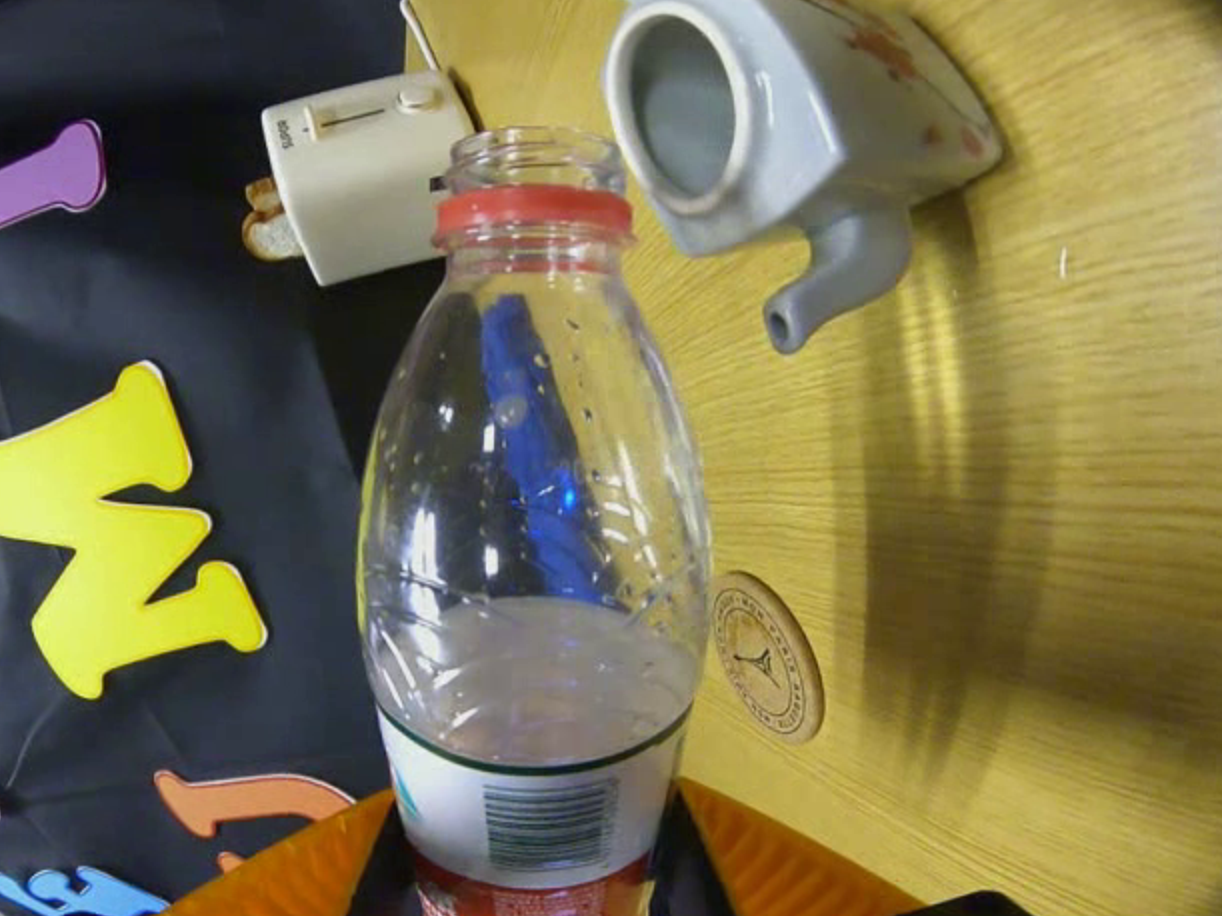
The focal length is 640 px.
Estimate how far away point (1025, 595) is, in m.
0.151
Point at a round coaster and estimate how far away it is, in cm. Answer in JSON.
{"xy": [761, 647], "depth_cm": 33.3}
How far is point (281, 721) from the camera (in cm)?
62.7
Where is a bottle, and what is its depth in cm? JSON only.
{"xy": [531, 511], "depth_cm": 8.8}
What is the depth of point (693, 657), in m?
0.103
